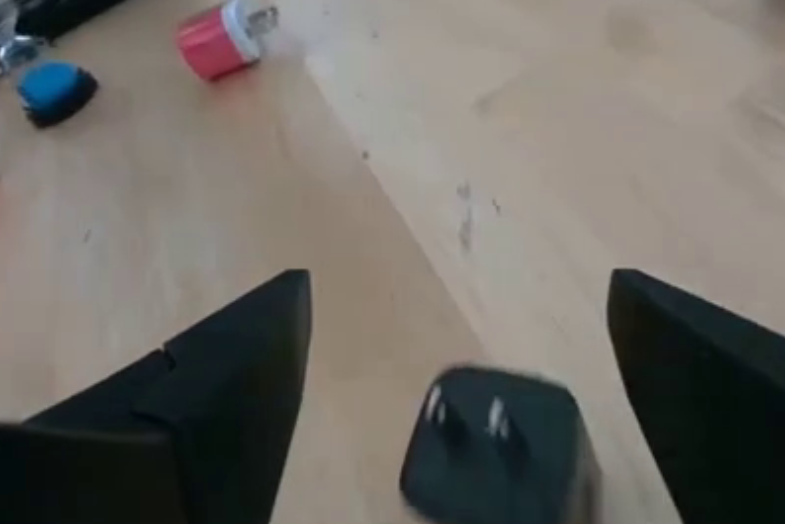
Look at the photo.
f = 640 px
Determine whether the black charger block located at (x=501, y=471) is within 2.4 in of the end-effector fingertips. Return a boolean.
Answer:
True
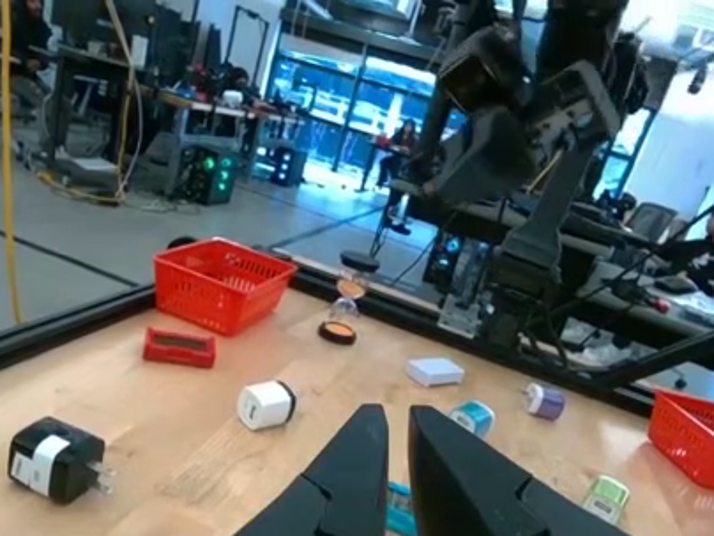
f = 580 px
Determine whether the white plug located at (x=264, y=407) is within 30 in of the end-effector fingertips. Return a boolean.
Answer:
True
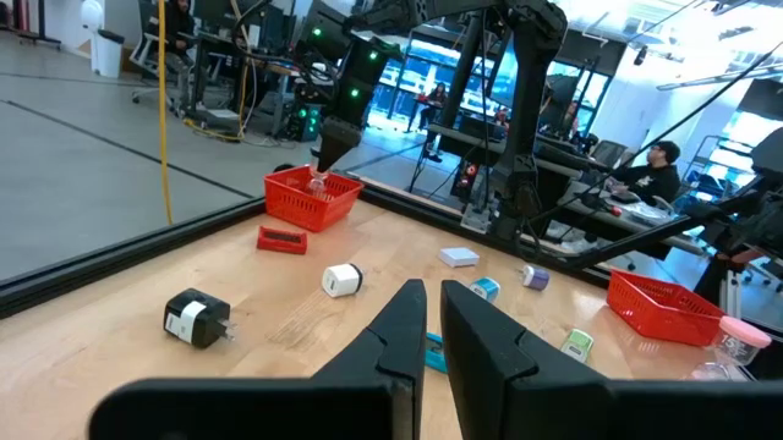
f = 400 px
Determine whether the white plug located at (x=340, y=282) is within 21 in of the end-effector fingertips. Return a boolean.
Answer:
True
